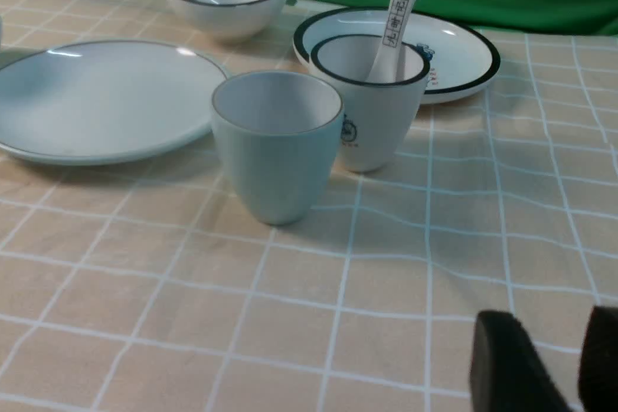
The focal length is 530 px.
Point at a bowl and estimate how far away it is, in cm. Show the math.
Pixel: (231, 12)
Edges: (177, 14), (278, 14)
Size in pixels = 278 - 177 = 101 px
Real size ~ 9.1 cm
Distance from the camera = focal length * real size / size in pixels = 530 * 9.1 / 101 = 47.8 cm
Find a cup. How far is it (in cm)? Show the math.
Pixel: (275, 107)
Edges: (274, 224), (278, 71)
Size in pixels = sqrt((278 - 274)**2 + (224 - 71)**2) = 153 px
Real size ~ 9.3 cm
Distance from the camera = focal length * real size / size in pixels = 530 * 9.3 / 153 = 32.2 cm
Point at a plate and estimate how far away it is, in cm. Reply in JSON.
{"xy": [97, 103], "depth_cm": 40.9}
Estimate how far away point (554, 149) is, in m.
0.426
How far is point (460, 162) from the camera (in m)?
0.402
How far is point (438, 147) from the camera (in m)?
0.414
